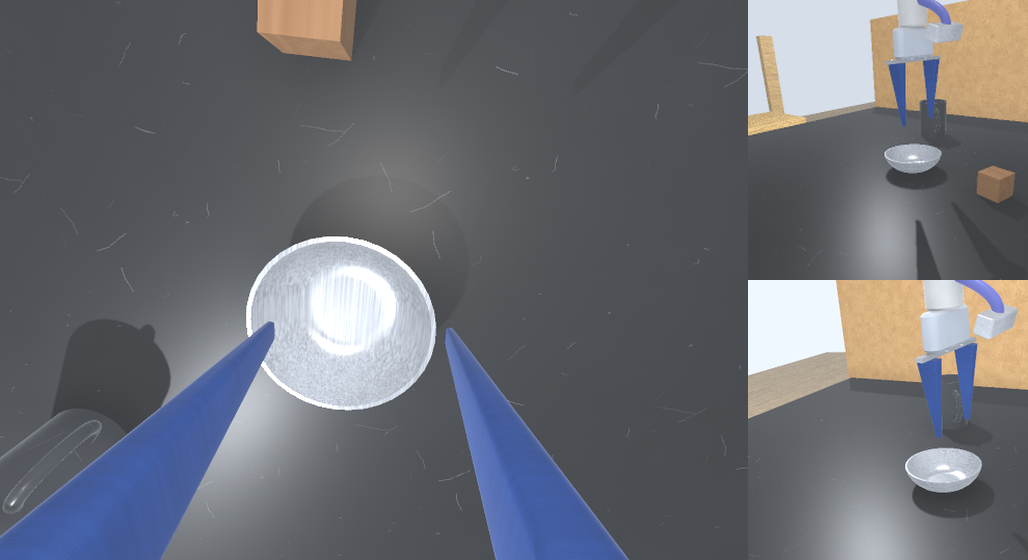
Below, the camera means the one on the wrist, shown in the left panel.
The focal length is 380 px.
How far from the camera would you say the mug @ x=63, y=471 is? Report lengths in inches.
10.8 in.

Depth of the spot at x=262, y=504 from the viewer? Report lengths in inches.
13.4 in.

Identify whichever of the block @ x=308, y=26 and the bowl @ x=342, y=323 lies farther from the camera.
The bowl.

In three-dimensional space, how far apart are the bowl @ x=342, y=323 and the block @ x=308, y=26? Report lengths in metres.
0.178 m.

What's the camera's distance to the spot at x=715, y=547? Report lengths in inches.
12.4 in.

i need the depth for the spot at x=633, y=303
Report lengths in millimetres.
253 mm.

